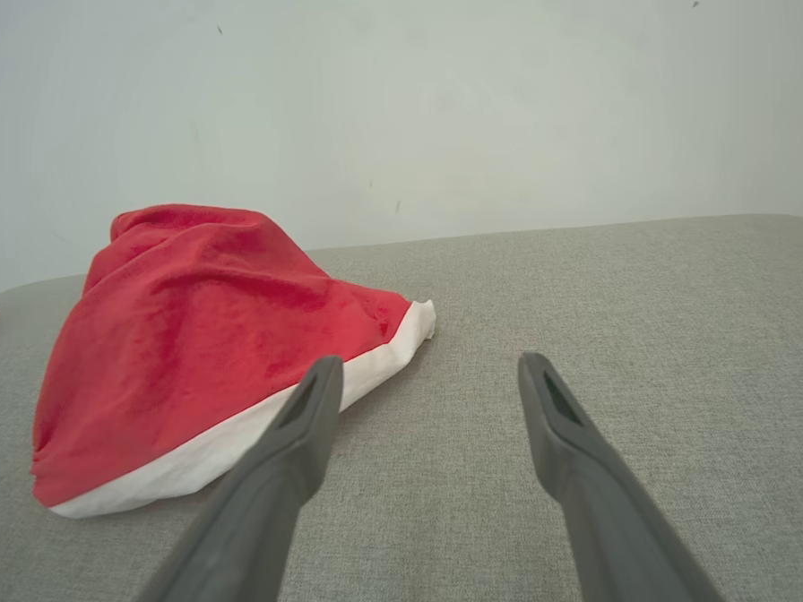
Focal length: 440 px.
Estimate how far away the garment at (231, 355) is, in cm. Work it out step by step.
Real span ~ 15.5 cm
Edge pixels: (157, 498), (291, 241)
Span in the image = sqrt((291 - 157)**2 + (498 - 241)**2) = 290 px
Depth = focal length * real span / span in the image = 440 * 15.5 / 290 = 23.5 cm
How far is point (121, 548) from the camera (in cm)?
20.7
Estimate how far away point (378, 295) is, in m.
0.281
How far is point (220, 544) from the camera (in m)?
0.063
